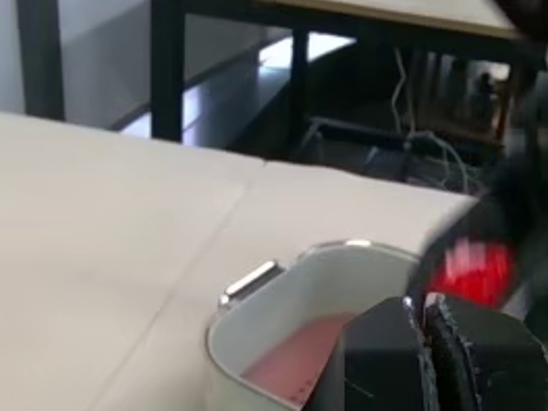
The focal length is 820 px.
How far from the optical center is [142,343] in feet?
1.565

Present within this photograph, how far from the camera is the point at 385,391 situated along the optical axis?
0.229 ft

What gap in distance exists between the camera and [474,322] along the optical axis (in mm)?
78

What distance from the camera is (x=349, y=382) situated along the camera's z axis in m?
0.071

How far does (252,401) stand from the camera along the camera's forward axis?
1.105ft
